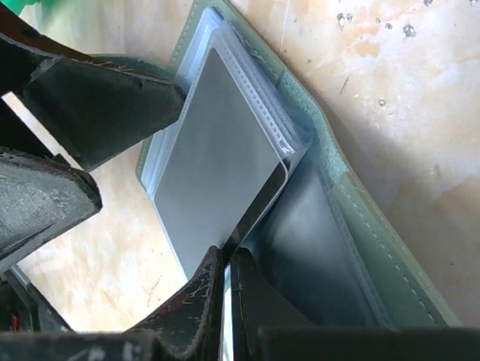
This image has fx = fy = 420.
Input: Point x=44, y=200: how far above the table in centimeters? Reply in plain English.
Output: Relative to the table, the height of point x=44, y=200 is 6.9 centimetres.
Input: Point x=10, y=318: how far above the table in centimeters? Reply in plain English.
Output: Relative to the table, the height of point x=10, y=318 is 2.1 centimetres.
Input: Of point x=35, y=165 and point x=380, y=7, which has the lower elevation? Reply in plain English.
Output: Of point x=35, y=165 and point x=380, y=7, point x=380, y=7 is lower.
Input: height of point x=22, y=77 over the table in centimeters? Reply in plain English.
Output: Point x=22, y=77 is 5.2 centimetres above the table.
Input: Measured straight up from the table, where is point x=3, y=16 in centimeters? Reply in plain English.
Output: Measured up from the table, point x=3, y=16 is at 5.5 centimetres.
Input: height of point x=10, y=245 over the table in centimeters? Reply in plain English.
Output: Relative to the table, the height of point x=10, y=245 is 7.6 centimetres.
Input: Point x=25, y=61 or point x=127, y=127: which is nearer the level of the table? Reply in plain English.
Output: The one that's lower is point x=127, y=127.
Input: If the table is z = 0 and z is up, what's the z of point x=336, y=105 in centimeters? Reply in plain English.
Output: Measured up from the table, point x=336, y=105 is at 0.0 centimetres.
